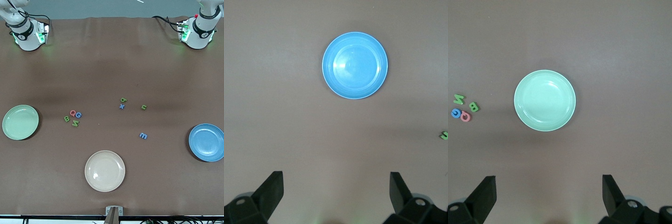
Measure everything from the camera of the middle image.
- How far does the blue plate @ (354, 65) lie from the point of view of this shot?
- about 567 millimetres
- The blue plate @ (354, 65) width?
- about 201 millimetres
